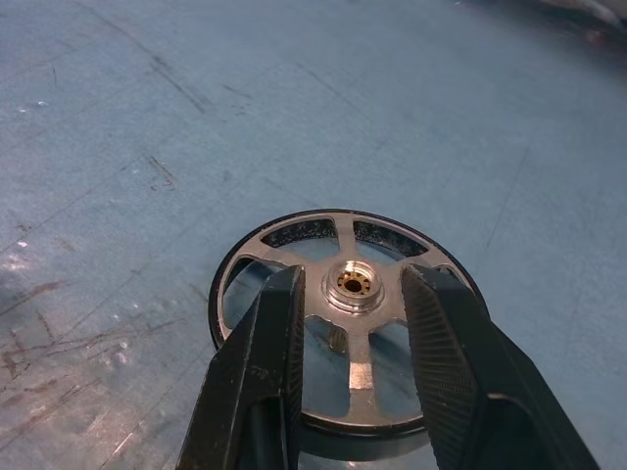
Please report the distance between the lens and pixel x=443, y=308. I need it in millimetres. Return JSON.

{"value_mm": 75}

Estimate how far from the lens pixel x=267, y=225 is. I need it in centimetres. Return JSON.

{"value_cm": 15.2}

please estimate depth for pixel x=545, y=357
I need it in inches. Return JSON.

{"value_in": 6.1}

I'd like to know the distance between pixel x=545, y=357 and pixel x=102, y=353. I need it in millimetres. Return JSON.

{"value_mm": 164}

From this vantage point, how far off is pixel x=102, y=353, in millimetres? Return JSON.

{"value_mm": 122}

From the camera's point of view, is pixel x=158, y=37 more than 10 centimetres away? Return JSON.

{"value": true}

